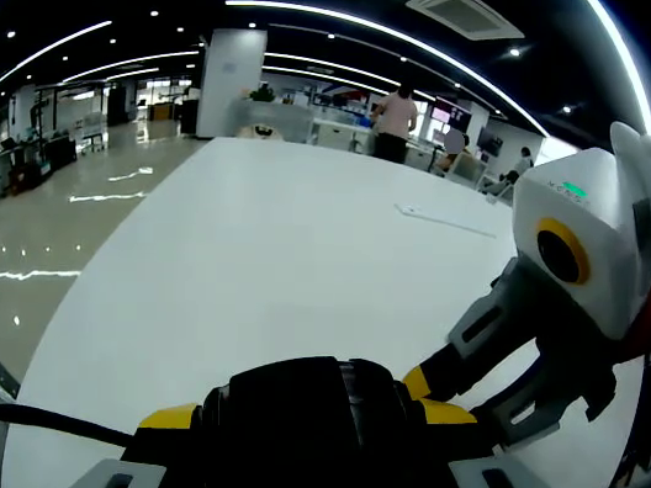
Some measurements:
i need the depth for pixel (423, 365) 0.13 meters
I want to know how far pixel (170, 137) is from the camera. 4.38 meters
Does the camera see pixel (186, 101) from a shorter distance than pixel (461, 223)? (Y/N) N
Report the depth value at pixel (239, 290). 0.22 meters
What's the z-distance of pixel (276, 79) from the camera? 5.27 meters
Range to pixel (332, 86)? 5.38 meters
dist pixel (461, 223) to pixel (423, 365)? 0.53 meters
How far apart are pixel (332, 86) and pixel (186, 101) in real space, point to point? 3.22 meters
